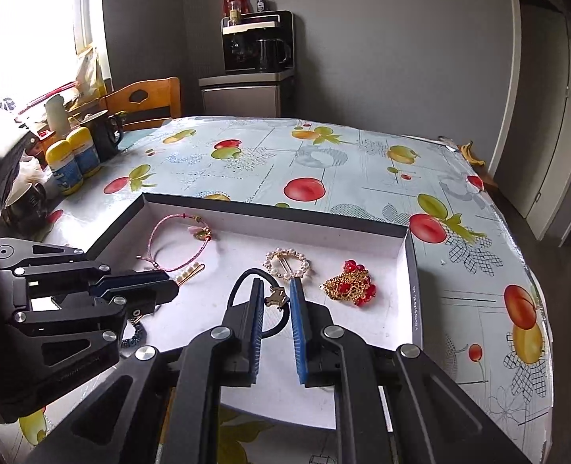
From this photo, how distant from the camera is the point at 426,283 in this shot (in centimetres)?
20.3

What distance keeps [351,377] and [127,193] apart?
1.325 ft

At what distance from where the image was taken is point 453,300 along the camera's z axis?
0.606ft

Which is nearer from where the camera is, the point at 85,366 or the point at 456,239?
the point at 85,366

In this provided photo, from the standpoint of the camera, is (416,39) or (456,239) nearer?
(456,239)

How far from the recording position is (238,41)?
1004 millimetres

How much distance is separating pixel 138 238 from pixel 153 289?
148 millimetres

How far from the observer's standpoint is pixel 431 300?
188 mm

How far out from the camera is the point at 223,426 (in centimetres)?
12.1

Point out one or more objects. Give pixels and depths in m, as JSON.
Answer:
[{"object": "gold star charm", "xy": [276, 296], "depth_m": 0.126}, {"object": "wooden chair", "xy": [143, 102], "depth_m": 0.660}, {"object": "cabinet", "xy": [256, 42], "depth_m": 0.955}, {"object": "fruit-print cloth", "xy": [317, 157], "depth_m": 0.392}]

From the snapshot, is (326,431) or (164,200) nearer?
(326,431)

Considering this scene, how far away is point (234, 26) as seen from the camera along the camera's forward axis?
89.4cm

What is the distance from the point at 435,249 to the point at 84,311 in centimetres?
30.5

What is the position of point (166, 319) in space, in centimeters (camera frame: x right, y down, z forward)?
(-9.9, 7.4, 17.9)

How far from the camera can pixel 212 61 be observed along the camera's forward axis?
3.858 ft

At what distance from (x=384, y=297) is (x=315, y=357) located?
14.3cm

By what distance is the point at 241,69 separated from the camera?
1133 mm

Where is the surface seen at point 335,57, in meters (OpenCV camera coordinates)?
(0.275, -0.912, 1.024)
